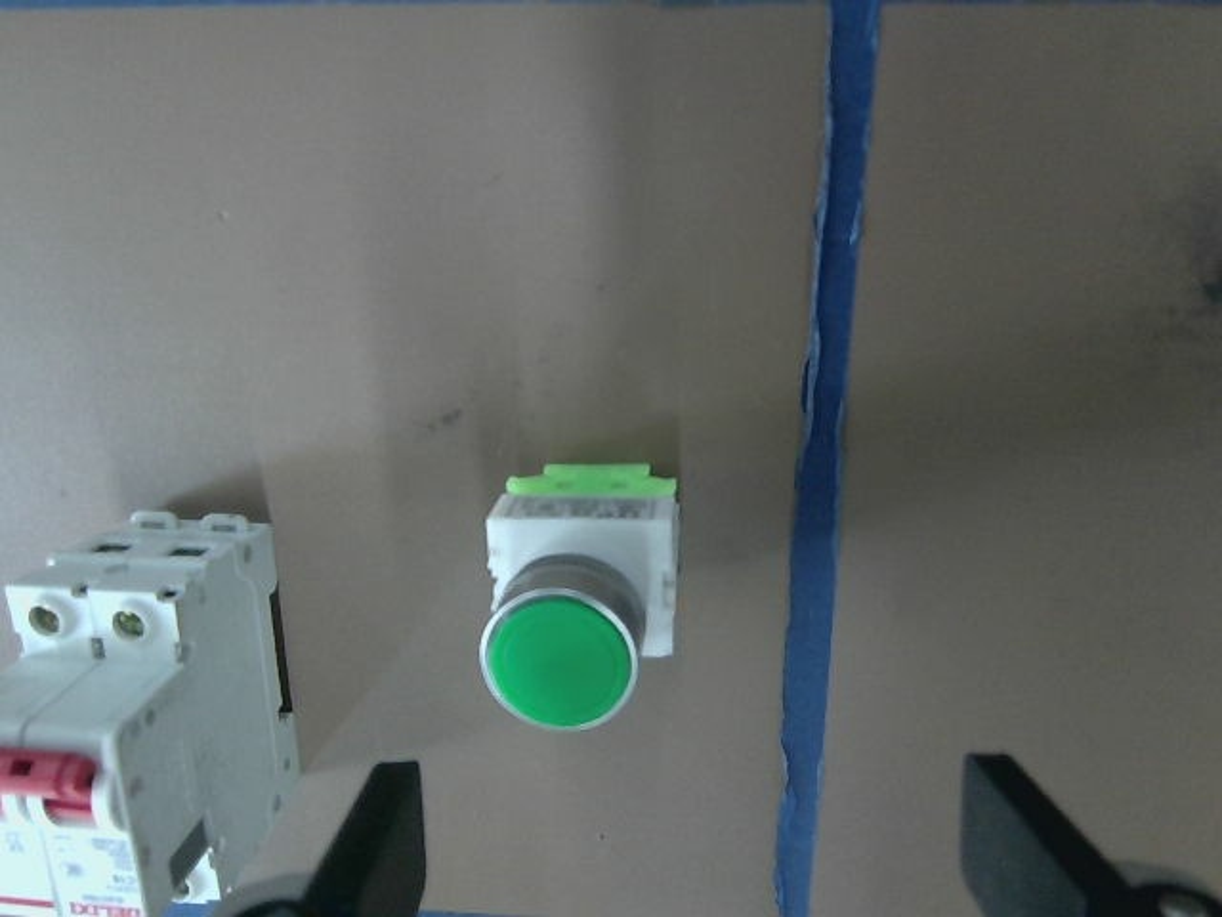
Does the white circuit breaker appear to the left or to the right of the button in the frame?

Left

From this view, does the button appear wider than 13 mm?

Yes

